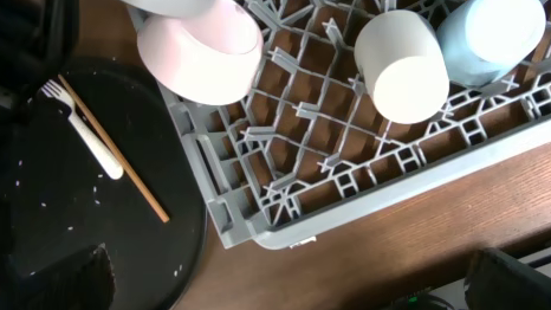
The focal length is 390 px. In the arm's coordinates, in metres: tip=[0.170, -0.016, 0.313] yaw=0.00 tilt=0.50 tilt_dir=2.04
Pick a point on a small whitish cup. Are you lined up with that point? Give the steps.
Small whitish cup: at (397, 51)
Going straight down, the gripper lands at: (363, 165)
Gap right in the image ≈ 0.031 m
Gap up in the image ≈ 0.094 m
Image right, in the arm's axes = (cos(yaw), sin(yaw)) = (cos(0.00), sin(0.00)) = (1.000, 0.000)
Image up, in the arm's axes = (-sin(yaw), cos(yaw)) = (0.000, 1.000)
Move = gap right × image right + gap up × image up = 0.031 × (1.000, 0.000) + 0.094 × (0.000, 1.000) = (0.031, 0.094) m
Target = tip + move = (0.170, -0.016) + (0.031, 0.094) = (0.201, 0.078) m
Length of the move = √(0.031² + 0.094²) = 0.099 m
Lined up (within 0.02 m)? 0.099 ≥ 0.02, so no
